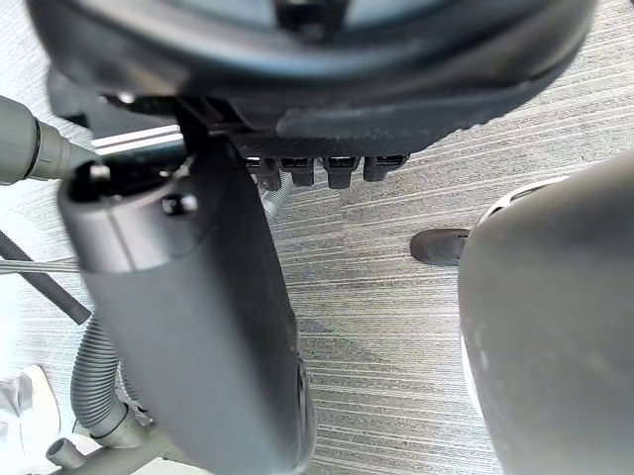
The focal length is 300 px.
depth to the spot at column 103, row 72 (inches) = 1.7
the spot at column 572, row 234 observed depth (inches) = 5.5
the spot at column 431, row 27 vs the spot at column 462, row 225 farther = spot at column 462, row 225
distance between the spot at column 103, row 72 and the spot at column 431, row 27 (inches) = 1.8
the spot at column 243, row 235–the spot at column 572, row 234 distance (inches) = 6.1
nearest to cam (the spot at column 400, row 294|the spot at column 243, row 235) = spot at column 243, row 235
